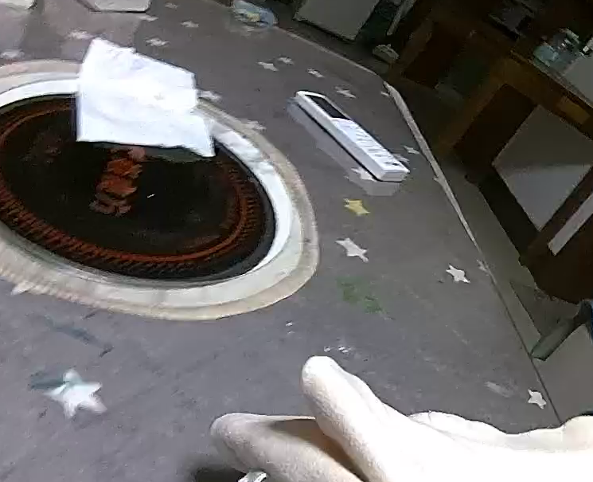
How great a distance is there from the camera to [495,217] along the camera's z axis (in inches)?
114.22

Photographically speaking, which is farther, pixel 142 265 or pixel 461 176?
pixel 461 176

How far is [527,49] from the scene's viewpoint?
2.866m

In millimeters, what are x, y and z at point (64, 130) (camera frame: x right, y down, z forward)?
(-177, -91, 423)

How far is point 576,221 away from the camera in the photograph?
2.415 meters

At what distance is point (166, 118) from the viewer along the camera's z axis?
0.497 meters

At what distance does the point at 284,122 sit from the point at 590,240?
210.7cm

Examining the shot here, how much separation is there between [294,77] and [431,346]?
18.19 inches

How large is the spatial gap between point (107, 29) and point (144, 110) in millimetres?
201

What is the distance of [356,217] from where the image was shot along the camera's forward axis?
511 millimetres

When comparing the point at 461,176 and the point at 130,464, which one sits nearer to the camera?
the point at 130,464

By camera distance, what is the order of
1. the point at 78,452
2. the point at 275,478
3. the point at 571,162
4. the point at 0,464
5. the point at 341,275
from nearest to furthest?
the point at 275,478 < the point at 0,464 < the point at 78,452 < the point at 341,275 < the point at 571,162

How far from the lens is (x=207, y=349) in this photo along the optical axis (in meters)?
0.305

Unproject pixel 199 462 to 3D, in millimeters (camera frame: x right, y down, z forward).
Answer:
(-45, 94, 245)

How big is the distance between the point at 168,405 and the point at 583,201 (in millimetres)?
2514

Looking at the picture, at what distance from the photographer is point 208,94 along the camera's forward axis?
0.585 meters

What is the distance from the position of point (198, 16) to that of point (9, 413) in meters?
0.693

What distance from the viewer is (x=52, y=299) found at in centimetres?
28.6

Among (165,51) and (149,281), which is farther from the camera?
(165,51)

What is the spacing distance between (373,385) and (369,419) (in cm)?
19.8

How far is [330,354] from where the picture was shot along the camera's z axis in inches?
13.65

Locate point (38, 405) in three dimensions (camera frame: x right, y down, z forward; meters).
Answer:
(-0.114, 0.063, 0.233)

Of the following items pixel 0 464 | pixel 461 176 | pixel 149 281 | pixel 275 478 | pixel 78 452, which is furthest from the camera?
pixel 461 176
